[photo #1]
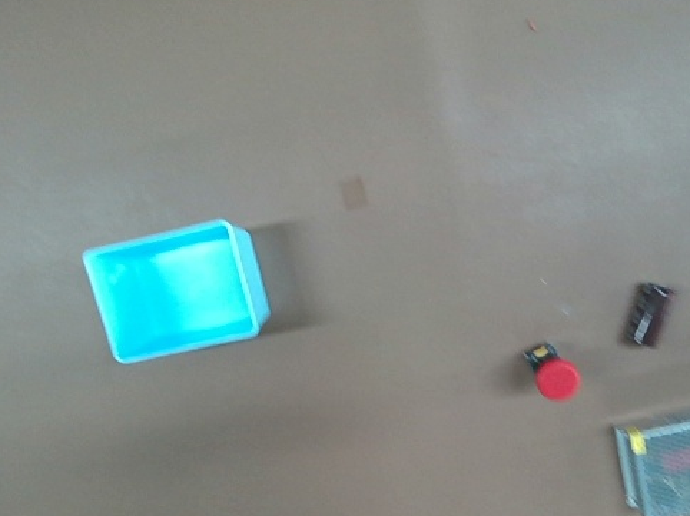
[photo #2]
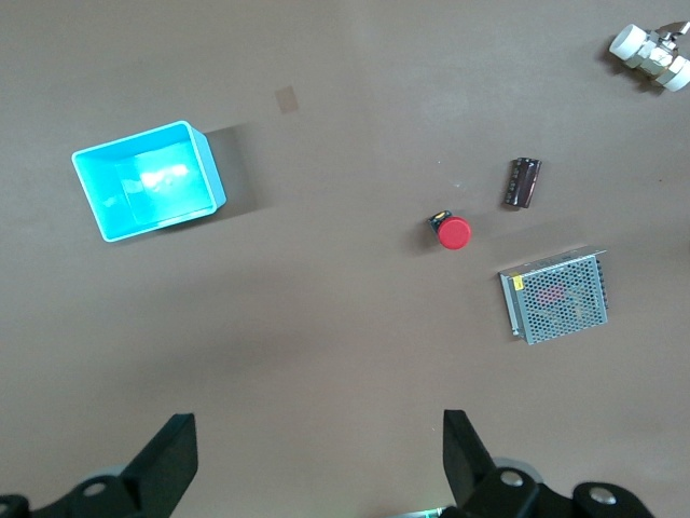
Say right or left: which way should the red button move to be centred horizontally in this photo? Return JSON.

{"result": "left"}

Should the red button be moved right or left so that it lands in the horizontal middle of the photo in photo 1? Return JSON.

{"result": "left"}

